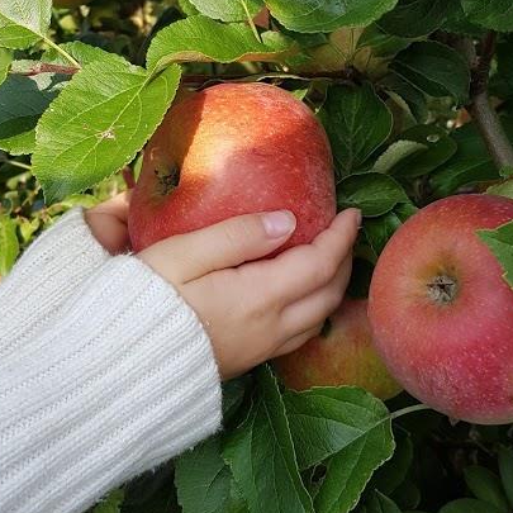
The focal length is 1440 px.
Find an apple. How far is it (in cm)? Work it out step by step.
Pixel: (457, 313)
Edges: (427, 207), (488, 422)
Apparent size = √((488 - 427)² + (422 - 207)²) = 223 px
True size ≈ 8.0 cm
Depth = focal length · true size / apparent size = 1440 · 8.0 / 223 = 51.7 cm
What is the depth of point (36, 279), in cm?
58.9
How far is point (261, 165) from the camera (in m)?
0.547
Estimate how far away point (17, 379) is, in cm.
55.2
